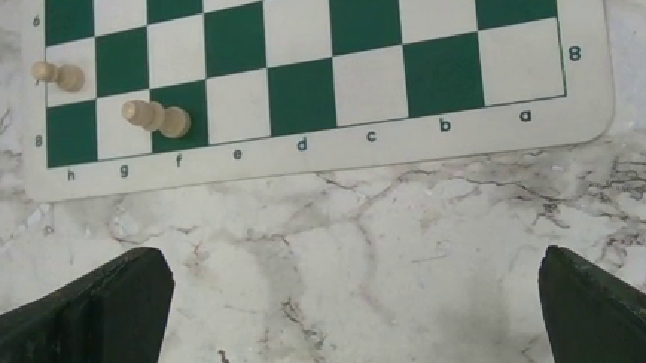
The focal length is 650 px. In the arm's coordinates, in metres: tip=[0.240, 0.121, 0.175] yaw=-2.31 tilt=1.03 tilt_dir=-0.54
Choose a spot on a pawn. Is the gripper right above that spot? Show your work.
Pawn: at (154, 116)
Going straight down, the gripper lands at: (475, 260)
Gap right in the picture ≈ -0.158 m
Gap up in the picture ≈ 0.075 m
Picture right, in the arm's axes = (cos(yaw), sin(yaw)) = (cos(-2.31), sin(-2.31)) = (-0.674, -0.739)
Picture up, in the arm's axes = (-sin(yaw), cos(yaw)) = (0.739, -0.674)
Move = gap right × picture right + gap up × picture up = -0.158 × (-0.674, -0.739) + 0.075 × (0.739, -0.674) = (0.162, 0.066) m
Target = tip + move = (0.240, 0.121) + (0.162, 0.066) = (0.402, 0.187) m
Length of the move = √(0.162² + 0.066²) = 0.175 m
Lined up (within 0.02 m)? 0.175 ≥ 0.02, so no
